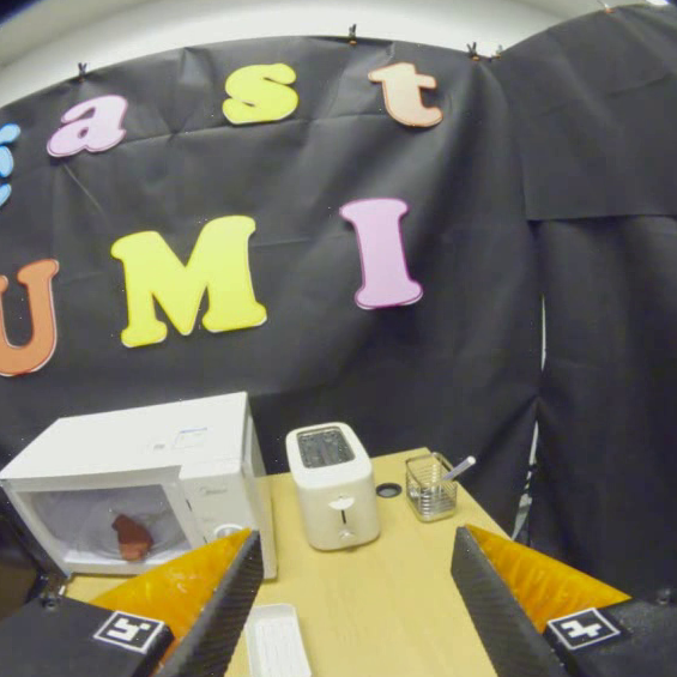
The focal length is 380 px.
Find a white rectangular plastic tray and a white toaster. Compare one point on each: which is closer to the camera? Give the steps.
White rectangular plastic tray: at (276, 648), depth: about 37.3 cm
White toaster: at (330, 459), depth: about 61.3 cm
Comparison: 37.3 < 61.3
Closer: white rectangular plastic tray
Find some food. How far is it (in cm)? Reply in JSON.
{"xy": [132, 535], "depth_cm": 54.7}
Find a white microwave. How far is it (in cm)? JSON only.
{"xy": [159, 465], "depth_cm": 44.3}
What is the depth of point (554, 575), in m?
0.090
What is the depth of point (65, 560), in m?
0.465
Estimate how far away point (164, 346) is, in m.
0.855
